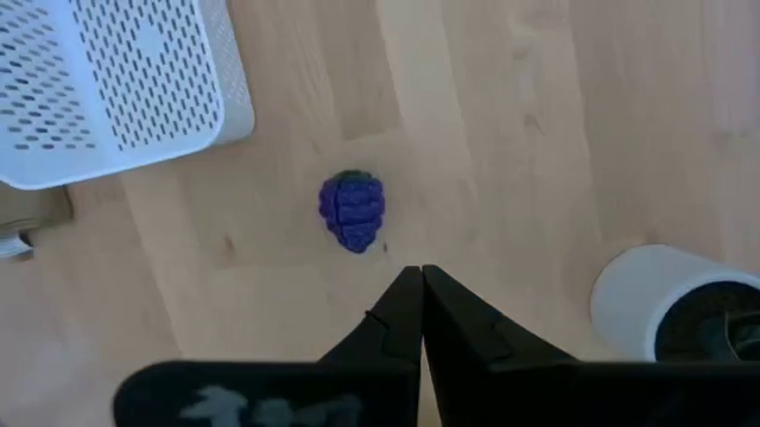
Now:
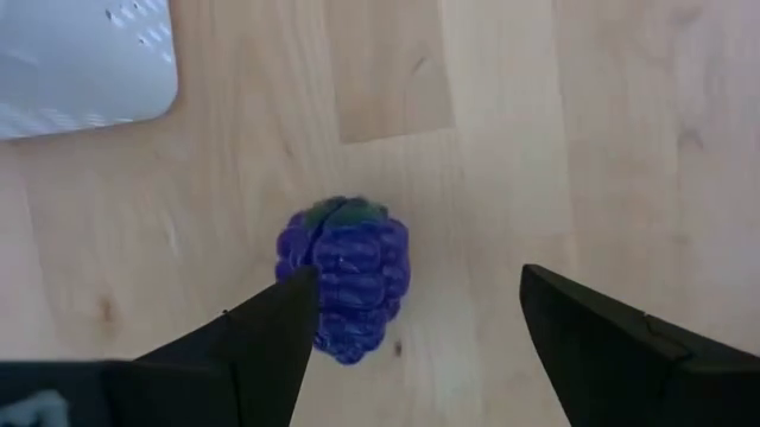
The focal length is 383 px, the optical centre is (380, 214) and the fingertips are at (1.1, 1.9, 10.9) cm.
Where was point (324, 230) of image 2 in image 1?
[341, 185]
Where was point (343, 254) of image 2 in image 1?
[351, 196]
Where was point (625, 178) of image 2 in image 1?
[498, 146]
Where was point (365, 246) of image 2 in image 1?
[361, 191]
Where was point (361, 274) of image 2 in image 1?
[360, 205]
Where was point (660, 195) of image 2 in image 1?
[519, 154]
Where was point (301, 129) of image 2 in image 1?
[322, 136]
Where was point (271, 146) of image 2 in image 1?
[307, 147]
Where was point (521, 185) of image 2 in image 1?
[443, 154]
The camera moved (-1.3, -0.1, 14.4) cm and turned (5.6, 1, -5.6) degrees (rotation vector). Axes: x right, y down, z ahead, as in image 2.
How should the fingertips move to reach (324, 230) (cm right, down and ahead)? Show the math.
Match in image 1: (341, 185)
Lens distortion: small, but the point shifts too little to triangulate reliably
Estimated depth ≈ 12.1 cm
Right of the camera = (x - centre x) × depth / focal length = (324 - 380) × 12.1 / 383 = -1.8 cm
Down from the camera = (y - centre y) × depth / focal length = (230 - 214) × 12.1 / 383 = 0.5 cm
From the fingertips = (right, down, depth) - fingertips = (-1.8, 0.5, 12.1) - (1.1, 1.9, 10.9) = (-2.9, -1.4, 1.2) cm
Between the fingers? no
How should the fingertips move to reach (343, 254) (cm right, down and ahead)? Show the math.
Match in image 1: (351, 196)
Lens distortion: small
Corrected for the turn = (351, 196) rotated by (-5.6, -1, 5.6) degrees = (344, 230)
Parallax in y = 230 - 254 = -24 px
Pixels from centre = 230 - 214 = 16 px
Depth = (focal length × move down - pixels from centre × move ahead) / parallax = (383 × (-0.1) - 16 × 14.4) / (-24) = (-38.3 - 230.4) / (-24) = -268.7 / (-24) = 11.2 cm
Right of the camera = (x - centre x) × depth / focal length = (343 - 380) × 11.2 / 383 = -1.1 cm
Down from the camera = (y - centre y) × depth / focal length = (254 - 214) × 11.2 / 383 = 1.2 cm
From the fingertips = (right, down, depth) - fingertips = (-1.1, 1.2, 11.2) - (1.1, 1.9, 10.9) = (-2.2, -0.7, 0.3) cm
Between the fingers? maybe
